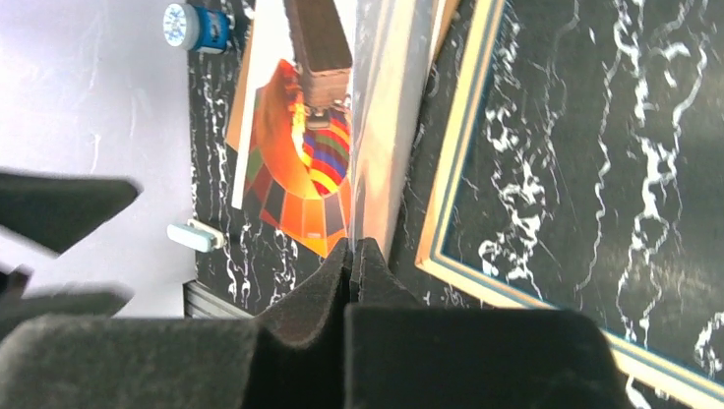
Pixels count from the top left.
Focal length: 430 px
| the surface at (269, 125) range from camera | 24.5 inches. |
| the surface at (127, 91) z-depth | 27.4 inches. |
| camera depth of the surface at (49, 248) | 10.6 inches. |
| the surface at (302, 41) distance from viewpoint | 21.8 inches. |
